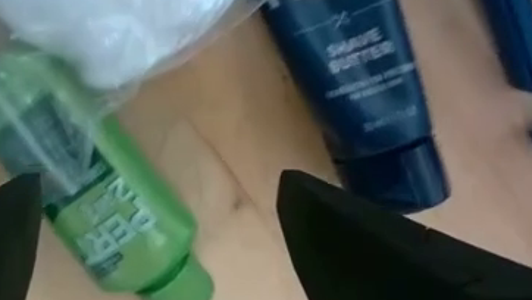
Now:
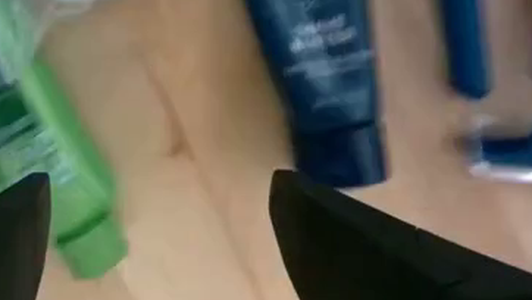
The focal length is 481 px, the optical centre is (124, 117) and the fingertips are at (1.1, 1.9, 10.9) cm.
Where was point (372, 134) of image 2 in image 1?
[429, 150]
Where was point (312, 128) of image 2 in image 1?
[366, 153]
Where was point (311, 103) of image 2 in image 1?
[361, 127]
